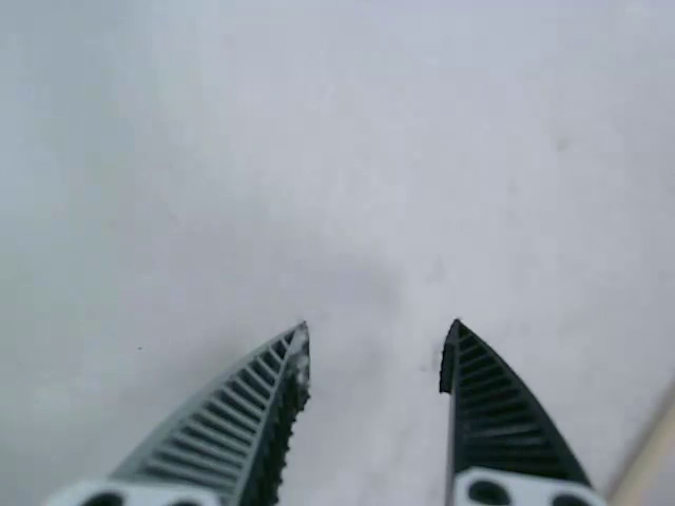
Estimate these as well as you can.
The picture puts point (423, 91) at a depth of 16.1 centimetres.
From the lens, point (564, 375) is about 15.7 centimetres away.
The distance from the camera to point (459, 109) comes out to 16.1 centimetres.
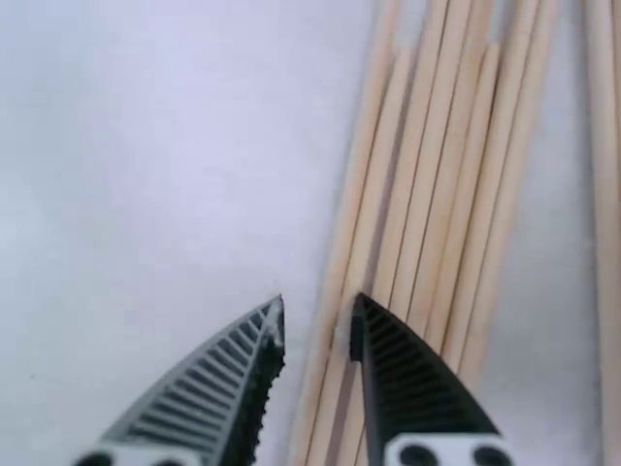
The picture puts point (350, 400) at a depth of 14.4 centimetres.
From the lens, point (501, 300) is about 13.9 centimetres away.
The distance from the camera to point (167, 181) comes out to 15.2 centimetres.
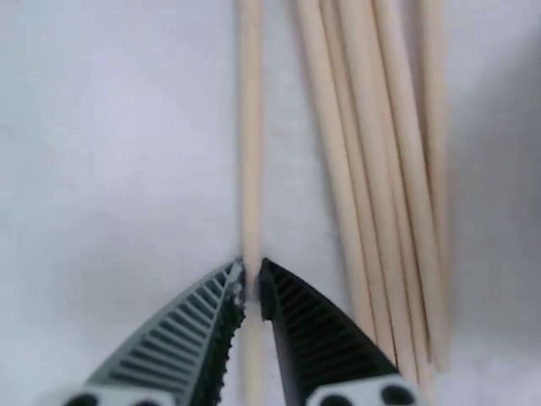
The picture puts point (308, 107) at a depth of 11.9 centimetres.
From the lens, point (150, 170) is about 12.5 centimetres away.
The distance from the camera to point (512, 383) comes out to 14.9 centimetres.
